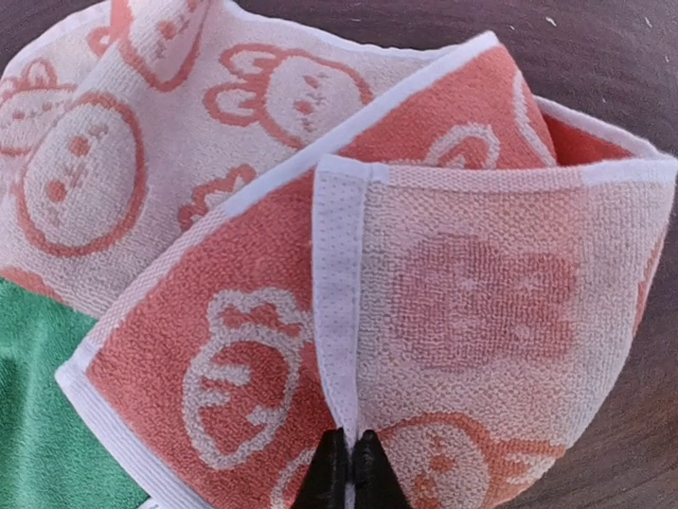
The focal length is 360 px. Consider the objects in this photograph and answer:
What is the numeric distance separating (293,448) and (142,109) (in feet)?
0.36

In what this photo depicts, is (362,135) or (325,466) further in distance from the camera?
(362,135)

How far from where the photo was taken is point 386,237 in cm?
9.5

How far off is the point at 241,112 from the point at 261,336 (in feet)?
0.25

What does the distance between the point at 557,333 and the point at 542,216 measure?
0.03 m

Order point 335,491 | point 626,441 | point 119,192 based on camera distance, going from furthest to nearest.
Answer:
point 626,441, point 119,192, point 335,491

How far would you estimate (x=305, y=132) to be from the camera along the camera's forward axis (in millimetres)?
115

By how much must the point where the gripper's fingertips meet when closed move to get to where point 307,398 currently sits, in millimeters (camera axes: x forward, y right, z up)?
(4, -12, 13)

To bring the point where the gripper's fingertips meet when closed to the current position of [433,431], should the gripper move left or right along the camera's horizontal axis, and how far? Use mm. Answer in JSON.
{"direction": "right", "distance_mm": 23}

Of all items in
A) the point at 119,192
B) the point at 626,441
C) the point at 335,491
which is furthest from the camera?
the point at 626,441

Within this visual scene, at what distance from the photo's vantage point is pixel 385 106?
10.4cm

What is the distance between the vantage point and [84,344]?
0.09 meters

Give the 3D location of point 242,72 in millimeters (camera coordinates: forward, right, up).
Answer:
(118, -38, 66)

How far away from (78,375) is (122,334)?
24mm

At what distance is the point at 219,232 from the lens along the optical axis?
3.86 inches

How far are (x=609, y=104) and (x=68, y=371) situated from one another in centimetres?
25.8

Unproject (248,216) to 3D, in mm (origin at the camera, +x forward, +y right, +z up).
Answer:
(100, -27, 10)

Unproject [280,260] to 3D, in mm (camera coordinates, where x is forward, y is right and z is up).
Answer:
(99, -18, -2)

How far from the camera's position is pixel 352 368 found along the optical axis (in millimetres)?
93

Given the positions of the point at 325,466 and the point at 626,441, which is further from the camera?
the point at 626,441

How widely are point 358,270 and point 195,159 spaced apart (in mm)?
65

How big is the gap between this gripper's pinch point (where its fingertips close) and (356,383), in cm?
1.9

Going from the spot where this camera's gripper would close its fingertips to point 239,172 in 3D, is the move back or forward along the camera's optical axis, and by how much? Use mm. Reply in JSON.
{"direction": "forward", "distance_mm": 19}

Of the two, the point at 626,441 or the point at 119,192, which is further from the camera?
the point at 626,441

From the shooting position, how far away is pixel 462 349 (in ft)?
0.30

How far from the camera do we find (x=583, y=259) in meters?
0.08

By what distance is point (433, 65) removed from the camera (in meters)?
0.10
